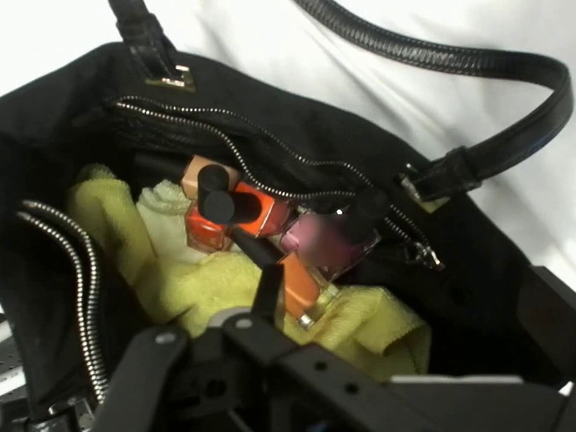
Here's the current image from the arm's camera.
Give your best guess for how wide the black cap at column 365, row 213 is. Use a full sentence.

Edge to edge, the black cap at column 365, row 213 spans 1.6cm.

how far between the yellow cloth at column 370, row 330 and the black cap at column 365, row 213
Use a full sentence.

The estimated distance from the black cap at column 365, row 213 to the yellow cloth at column 370, row 330 is 8.9cm.

